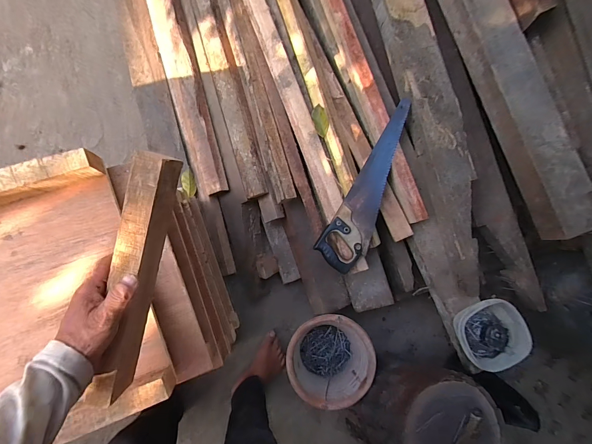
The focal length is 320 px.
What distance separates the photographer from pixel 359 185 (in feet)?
2.775

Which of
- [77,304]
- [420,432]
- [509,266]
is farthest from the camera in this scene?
[509,266]

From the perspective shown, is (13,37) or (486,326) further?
(13,37)

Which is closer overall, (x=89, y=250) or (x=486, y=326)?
(x=89, y=250)

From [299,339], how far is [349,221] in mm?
398

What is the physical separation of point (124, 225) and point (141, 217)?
0.078 feet

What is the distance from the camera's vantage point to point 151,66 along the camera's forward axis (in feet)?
3.336

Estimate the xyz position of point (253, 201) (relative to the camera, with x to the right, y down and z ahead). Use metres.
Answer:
(-0.134, -0.064, 0.983)

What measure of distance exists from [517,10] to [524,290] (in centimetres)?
79.8

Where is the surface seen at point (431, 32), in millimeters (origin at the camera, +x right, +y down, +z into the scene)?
(376, -526, 876)

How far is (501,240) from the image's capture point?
976 mm

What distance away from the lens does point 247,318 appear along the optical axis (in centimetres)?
103.8

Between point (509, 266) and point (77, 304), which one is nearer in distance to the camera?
point (77, 304)

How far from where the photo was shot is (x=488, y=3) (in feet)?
2.670

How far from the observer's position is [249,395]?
93.0 centimetres

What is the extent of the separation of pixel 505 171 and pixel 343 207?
52.3 centimetres

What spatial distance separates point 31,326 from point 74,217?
184mm

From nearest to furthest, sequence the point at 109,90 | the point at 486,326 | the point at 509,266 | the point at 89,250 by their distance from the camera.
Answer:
the point at 89,250, the point at 486,326, the point at 509,266, the point at 109,90

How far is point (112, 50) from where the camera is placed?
42.64 inches

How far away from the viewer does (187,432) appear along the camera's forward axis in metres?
0.998

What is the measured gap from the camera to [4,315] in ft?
1.649

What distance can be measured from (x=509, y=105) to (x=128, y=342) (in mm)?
981

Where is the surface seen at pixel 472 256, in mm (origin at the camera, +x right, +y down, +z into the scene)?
(459, 90, 821)
